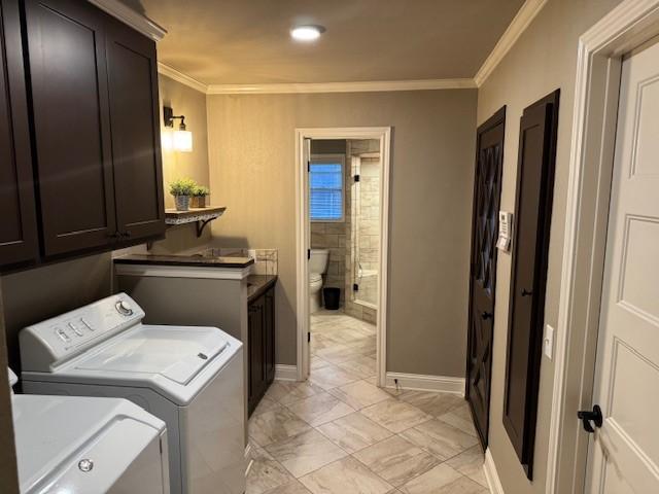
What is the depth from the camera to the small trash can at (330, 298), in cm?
608.6
